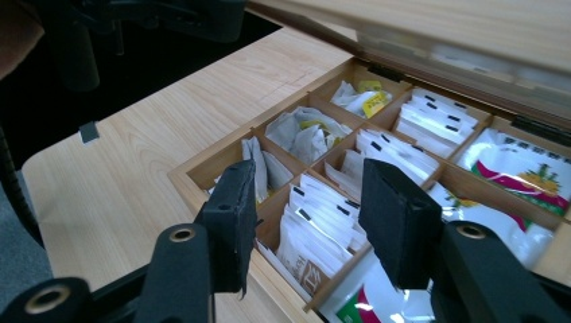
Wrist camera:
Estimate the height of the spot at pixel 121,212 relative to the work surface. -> ~0 millimetres
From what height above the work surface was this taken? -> ~238 millimetres
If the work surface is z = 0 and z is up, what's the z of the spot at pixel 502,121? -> ~72 millimetres
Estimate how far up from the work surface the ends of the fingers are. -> ~150 millimetres
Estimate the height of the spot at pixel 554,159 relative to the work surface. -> ~70 millimetres
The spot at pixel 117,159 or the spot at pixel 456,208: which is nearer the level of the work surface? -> the spot at pixel 117,159
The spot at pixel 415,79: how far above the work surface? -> ~75 millimetres
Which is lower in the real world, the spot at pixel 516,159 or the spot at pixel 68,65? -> the spot at pixel 516,159
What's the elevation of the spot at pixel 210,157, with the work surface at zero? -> ~74 millimetres
